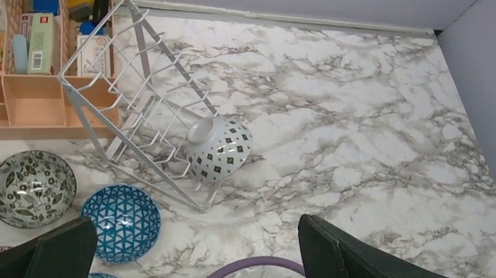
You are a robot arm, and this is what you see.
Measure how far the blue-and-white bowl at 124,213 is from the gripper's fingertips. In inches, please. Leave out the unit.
16.7
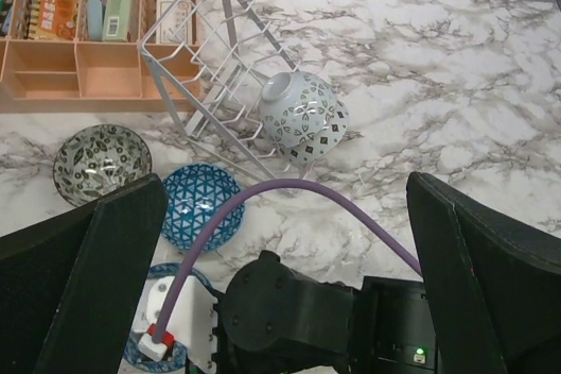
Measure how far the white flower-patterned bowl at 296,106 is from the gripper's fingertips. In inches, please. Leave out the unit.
14.7
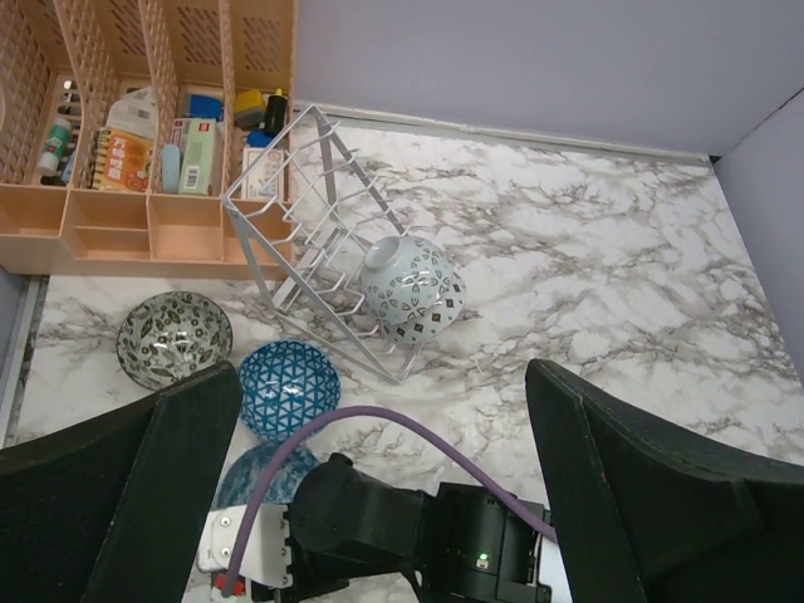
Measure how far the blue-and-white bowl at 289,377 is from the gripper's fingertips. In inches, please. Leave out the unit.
17.5
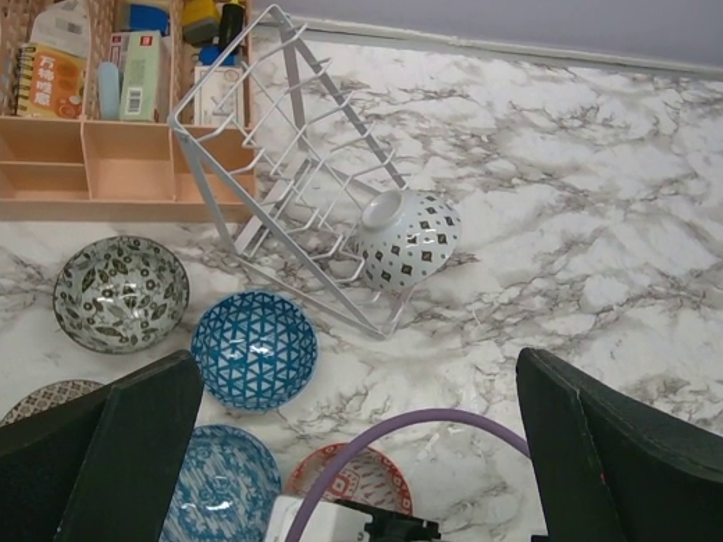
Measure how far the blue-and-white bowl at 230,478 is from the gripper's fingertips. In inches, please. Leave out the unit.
16.4
